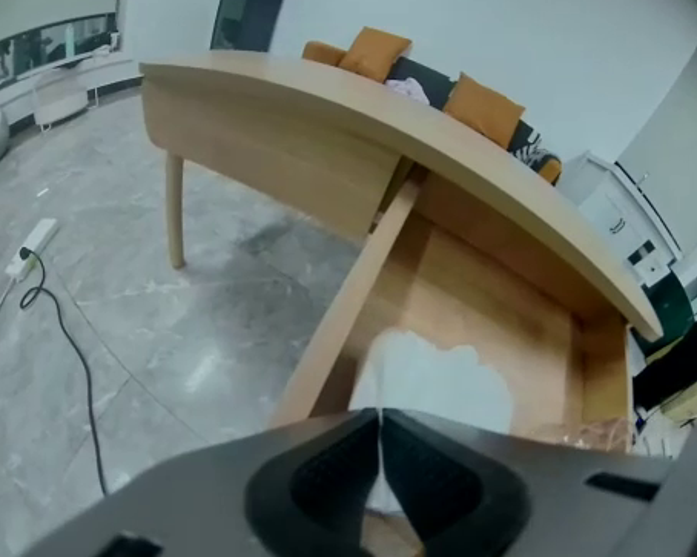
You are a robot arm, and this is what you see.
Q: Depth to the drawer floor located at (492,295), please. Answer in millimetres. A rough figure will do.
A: 230 mm
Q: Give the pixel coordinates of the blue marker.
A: No blue marker in this image
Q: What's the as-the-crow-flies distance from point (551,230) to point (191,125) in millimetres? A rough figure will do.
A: 397 mm
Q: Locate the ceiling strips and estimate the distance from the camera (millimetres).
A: No ceiling strips visible
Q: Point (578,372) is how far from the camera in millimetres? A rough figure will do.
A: 204 mm
